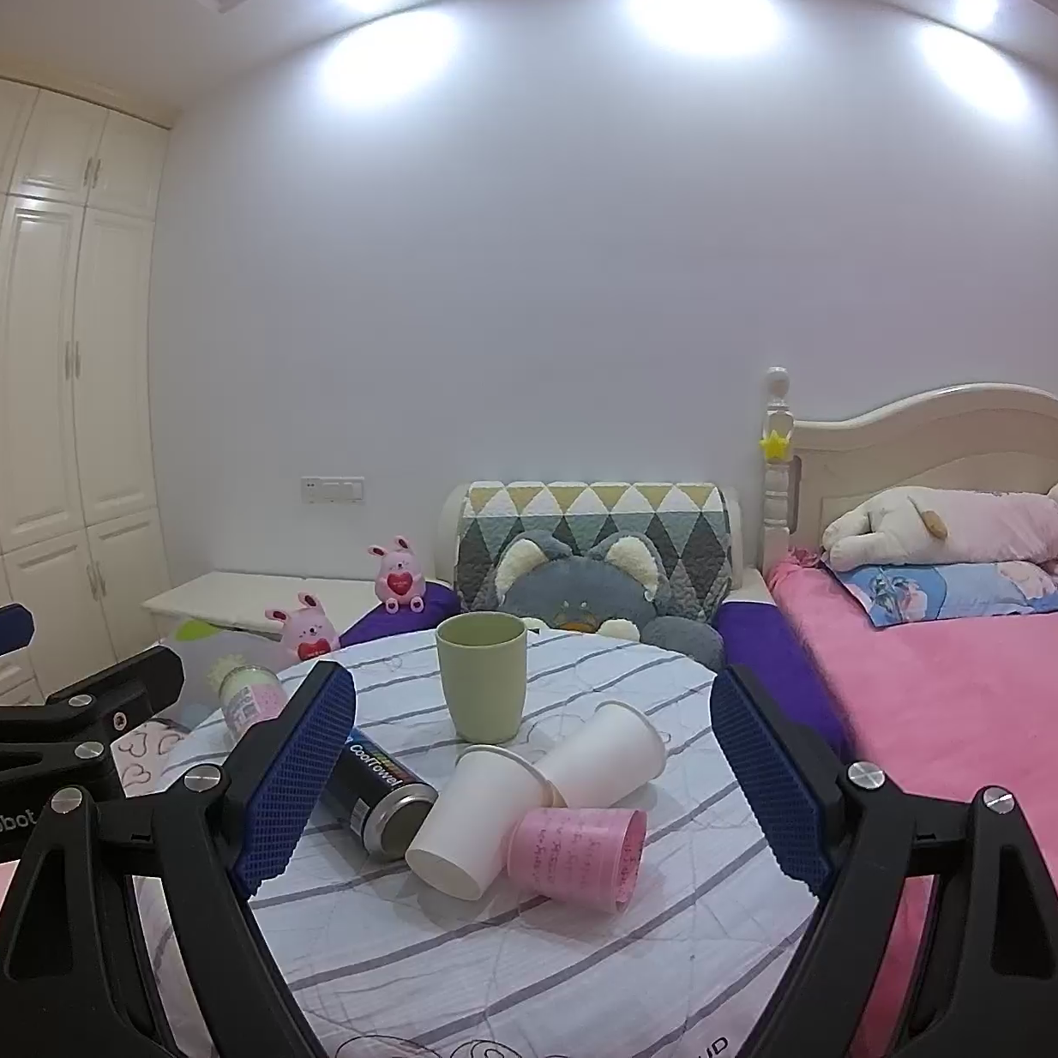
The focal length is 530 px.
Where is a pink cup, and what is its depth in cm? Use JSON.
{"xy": [579, 856], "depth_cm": 24.7}
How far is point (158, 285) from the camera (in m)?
1.584
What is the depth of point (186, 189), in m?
1.467
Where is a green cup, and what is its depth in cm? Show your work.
Location: (481, 688)
Edges: (441, 677), (526, 677)
Apparent size = 526 - 441 = 85 px
True size: about 7.2 cm
Distance = focal length * true size / apparent size = 530 * 7.2 / 85 = 44.9 cm
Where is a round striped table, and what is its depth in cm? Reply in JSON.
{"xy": [539, 954], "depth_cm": 22.2}
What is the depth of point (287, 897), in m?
0.250
